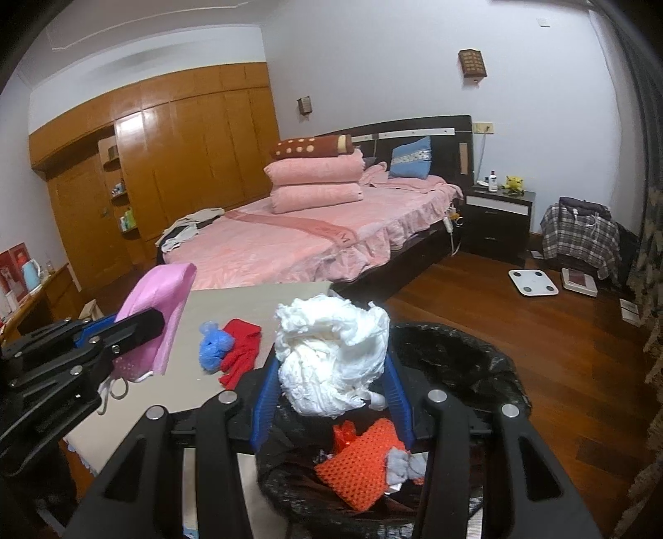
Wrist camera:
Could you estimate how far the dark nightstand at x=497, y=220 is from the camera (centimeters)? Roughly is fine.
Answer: 139 cm.
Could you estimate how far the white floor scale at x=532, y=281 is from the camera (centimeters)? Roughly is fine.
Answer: 121 cm.
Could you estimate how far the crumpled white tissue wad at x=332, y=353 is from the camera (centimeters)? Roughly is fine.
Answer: 10 cm.
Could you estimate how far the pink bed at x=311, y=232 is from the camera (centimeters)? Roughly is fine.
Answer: 114 cm.
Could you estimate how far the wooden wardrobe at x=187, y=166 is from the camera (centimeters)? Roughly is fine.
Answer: 266 cm.
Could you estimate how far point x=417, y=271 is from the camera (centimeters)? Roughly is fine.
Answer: 149 cm.
